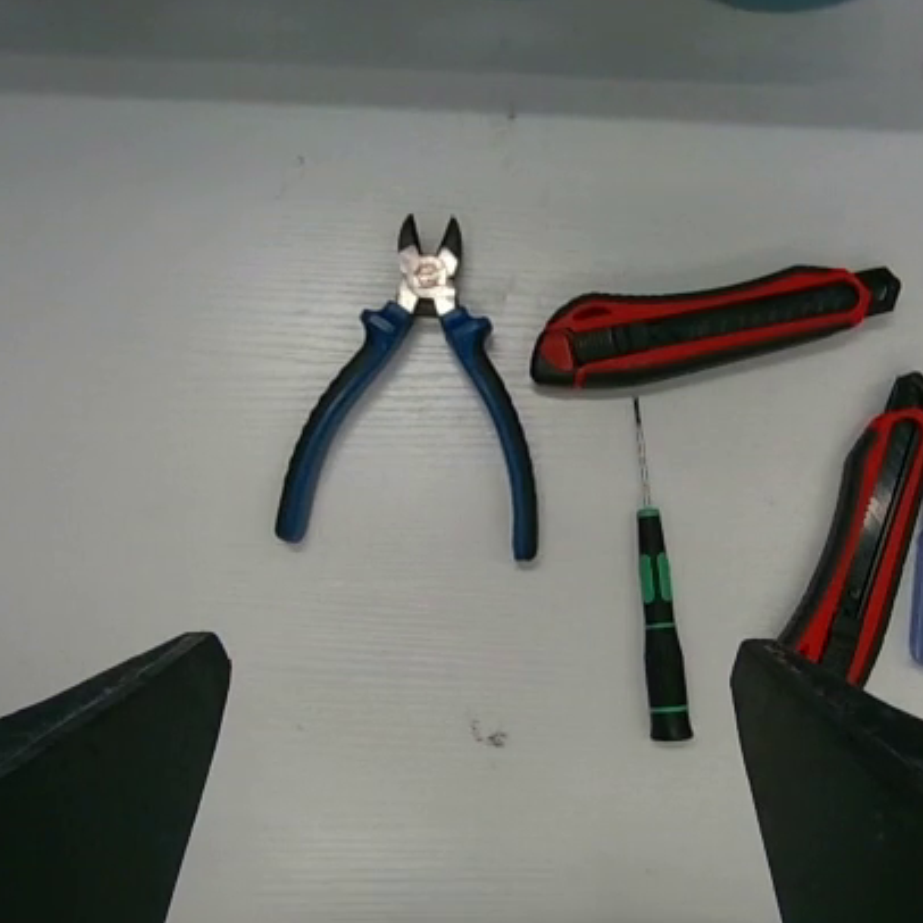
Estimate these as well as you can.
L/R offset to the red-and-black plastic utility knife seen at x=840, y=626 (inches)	6 right
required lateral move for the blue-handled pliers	left
